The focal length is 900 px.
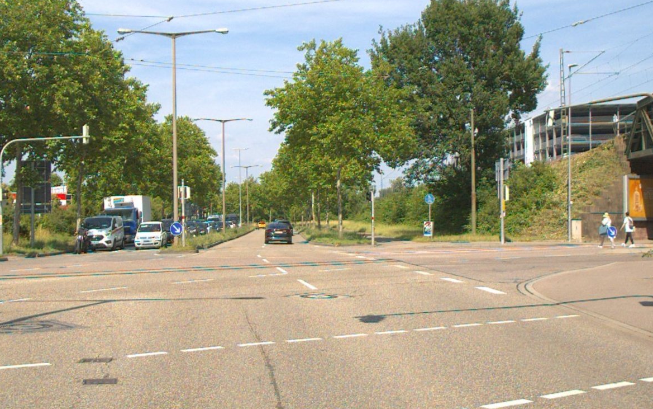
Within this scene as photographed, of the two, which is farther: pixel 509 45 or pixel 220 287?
pixel 509 45

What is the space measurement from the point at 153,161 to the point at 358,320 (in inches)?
2619

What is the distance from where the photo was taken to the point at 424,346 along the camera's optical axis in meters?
10.4

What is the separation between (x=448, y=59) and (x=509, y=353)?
61557 mm

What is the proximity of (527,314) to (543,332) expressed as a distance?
2.11 m

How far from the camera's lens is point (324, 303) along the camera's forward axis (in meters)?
15.3

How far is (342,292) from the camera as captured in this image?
57.6 ft

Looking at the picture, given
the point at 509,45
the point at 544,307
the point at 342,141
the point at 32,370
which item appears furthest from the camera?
the point at 509,45

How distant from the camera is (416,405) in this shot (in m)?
7.19

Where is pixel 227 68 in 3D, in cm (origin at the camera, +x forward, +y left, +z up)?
(2722, 299, 390)

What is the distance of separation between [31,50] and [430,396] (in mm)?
42316

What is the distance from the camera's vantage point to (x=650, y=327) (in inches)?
478

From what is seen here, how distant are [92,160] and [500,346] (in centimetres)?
5860

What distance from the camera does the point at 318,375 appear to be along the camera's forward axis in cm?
856

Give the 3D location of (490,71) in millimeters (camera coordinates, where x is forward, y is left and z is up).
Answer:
(63848, -11522, 8864)

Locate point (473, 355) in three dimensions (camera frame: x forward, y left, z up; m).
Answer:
(9.81, -1.59, -1.56)

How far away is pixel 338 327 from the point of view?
39.9 ft

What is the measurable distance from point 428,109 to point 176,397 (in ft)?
205

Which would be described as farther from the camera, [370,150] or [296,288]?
[370,150]

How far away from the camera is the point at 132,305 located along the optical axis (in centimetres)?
1490

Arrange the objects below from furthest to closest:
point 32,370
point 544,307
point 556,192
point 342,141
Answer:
point 556,192 > point 342,141 > point 544,307 > point 32,370

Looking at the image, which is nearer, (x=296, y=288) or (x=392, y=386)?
(x=392, y=386)

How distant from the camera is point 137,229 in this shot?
60.4 metres
